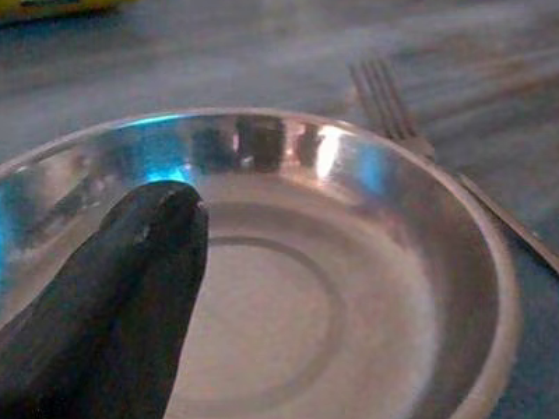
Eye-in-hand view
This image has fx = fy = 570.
What distance separates the surface at (373, 113) from the camera?
Answer: 289 mm
What is the depth separation between the surface at (257, 126) and the surface at (494, 169), the farther of the two?
Answer: 35 mm
What's the distance to the surface at (408, 194) from the camera position?
Answer: 199 mm
Depth reading at the surface at (461, 369)?
Answer: 147 mm
Is it the surface at (175, 256) or the surface at (25, 9) that's closer to the camera?
Answer: the surface at (175, 256)
Could you work out the distance between the surface at (408, 194) and the surface at (494, 169)?
Answer: 77 mm
